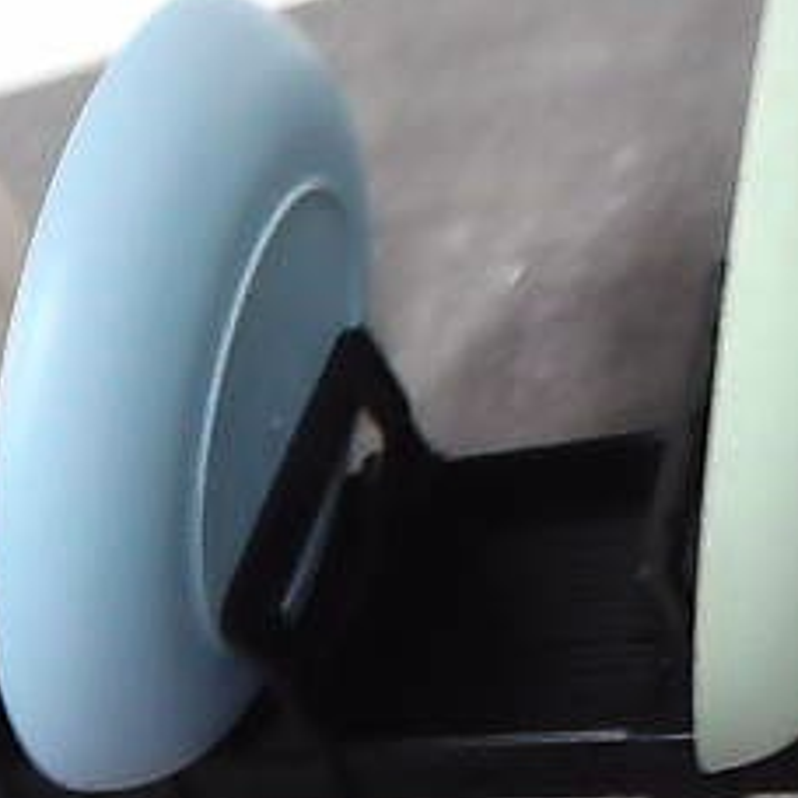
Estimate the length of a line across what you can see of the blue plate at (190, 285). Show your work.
True size ≈ 18.1 cm
Opposite edges: (57, 778), (272, 14)
Size in the image = √((272 - 57)² + (778 - 14)²) = 794 px
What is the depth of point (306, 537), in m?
0.415
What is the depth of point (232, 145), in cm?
33.3
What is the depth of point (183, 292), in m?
0.319
